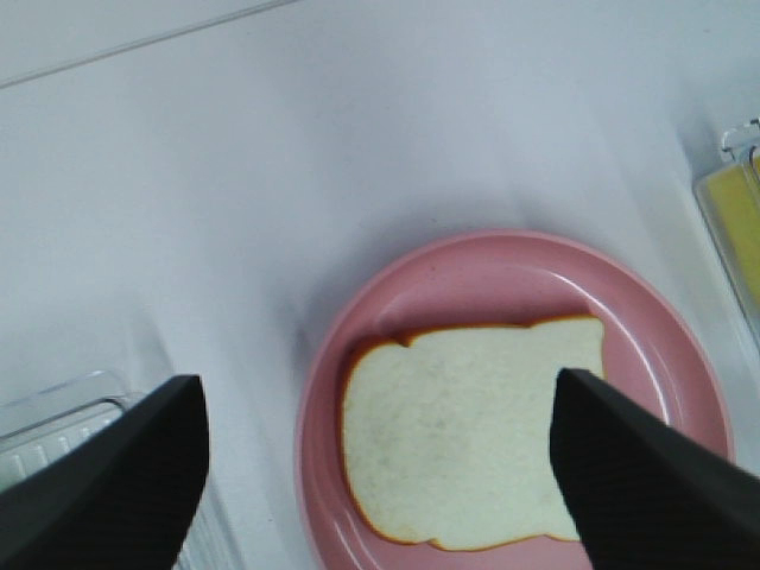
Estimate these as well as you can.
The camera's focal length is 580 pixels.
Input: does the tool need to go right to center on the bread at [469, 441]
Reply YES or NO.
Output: YES
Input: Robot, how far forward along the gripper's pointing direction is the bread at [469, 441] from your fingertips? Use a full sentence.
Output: The forward offset of the bread at [469, 441] from the gripper's fingertips along the approach axis is 12.3 centimeters.
